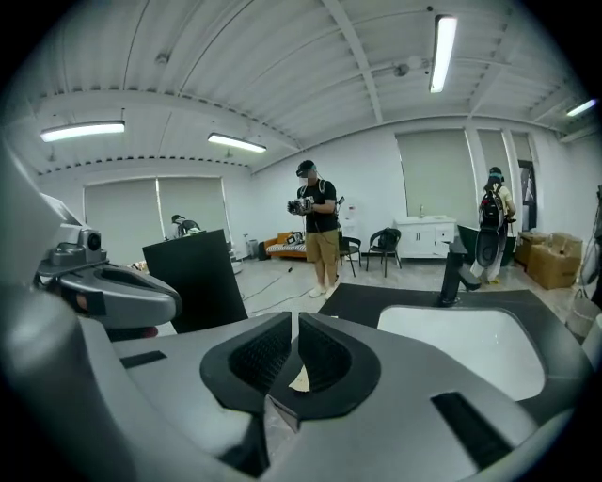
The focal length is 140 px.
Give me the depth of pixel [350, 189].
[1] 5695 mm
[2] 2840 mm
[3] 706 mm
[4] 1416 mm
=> 2
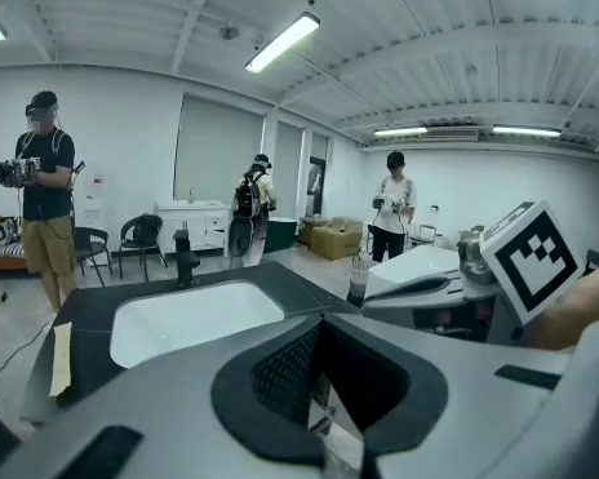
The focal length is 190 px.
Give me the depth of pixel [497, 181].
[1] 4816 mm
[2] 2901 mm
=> 2
